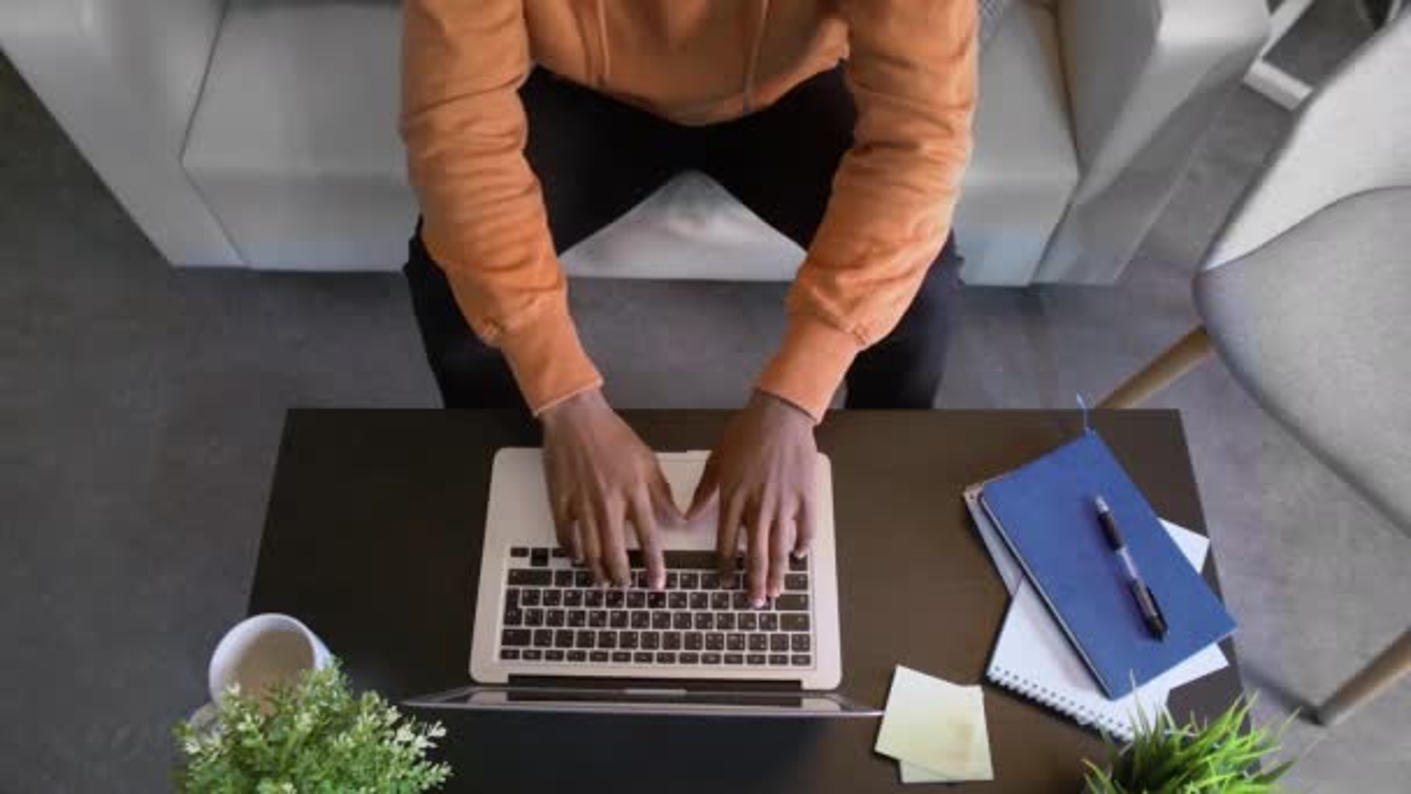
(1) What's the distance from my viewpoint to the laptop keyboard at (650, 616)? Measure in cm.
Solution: The camera is 119 cm from the laptop keyboard at (650, 616).
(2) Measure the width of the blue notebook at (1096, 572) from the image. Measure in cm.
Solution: 13 cm or so.
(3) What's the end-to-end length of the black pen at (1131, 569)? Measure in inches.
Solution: It comes to about 5 in.
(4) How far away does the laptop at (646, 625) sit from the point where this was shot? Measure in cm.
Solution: 119 cm from the camera.
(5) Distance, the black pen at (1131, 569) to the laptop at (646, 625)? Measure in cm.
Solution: I get 44 cm.
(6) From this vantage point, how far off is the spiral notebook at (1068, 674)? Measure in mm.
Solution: Depth: 1176 mm.
